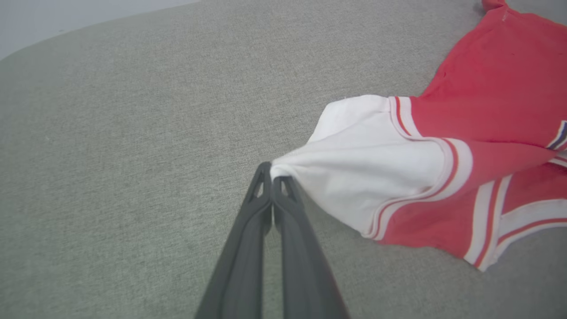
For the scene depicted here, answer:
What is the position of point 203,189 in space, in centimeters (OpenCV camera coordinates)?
(-6.0, 2.8, 16.2)

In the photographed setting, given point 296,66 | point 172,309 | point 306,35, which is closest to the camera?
point 172,309

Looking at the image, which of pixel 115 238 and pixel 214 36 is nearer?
pixel 115 238

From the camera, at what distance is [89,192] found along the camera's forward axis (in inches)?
6.40

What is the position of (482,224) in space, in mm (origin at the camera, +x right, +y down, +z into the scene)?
(135, 49, 141)

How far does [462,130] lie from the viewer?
0.171m

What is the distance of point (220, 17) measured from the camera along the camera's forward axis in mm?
295

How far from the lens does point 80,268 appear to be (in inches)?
5.42

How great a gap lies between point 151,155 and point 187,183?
1.72 inches

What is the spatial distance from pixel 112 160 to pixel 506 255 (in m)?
0.308

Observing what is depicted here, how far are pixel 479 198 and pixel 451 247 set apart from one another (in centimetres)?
4.0

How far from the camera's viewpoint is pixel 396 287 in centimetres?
13.5

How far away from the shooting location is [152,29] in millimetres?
295

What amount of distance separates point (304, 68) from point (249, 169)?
12.5 cm

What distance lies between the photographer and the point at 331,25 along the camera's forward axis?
26.6 centimetres

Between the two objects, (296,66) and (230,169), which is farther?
(296,66)

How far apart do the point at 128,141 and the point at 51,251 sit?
9.5cm

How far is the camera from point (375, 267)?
14.0 centimetres

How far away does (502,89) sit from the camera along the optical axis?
7.43 inches

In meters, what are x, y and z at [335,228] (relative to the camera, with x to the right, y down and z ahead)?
(0.037, 0.054, 0.151)

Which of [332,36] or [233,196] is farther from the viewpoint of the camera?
[332,36]

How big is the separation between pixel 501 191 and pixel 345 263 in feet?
0.400

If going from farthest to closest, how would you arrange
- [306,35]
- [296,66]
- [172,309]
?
1. [306,35]
2. [296,66]
3. [172,309]
